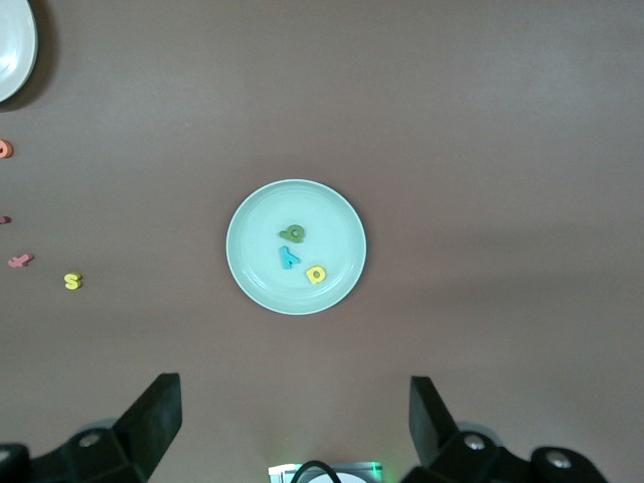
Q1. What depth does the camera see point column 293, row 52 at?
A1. 20.3 inches

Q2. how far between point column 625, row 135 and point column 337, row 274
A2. 17.6 inches

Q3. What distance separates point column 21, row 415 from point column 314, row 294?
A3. 21.3 inches

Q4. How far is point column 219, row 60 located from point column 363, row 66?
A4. 7.6 inches

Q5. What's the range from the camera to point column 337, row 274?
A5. 22.8 inches

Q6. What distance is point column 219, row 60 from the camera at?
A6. 20.5 inches

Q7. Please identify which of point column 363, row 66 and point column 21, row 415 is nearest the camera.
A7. Point column 363, row 66

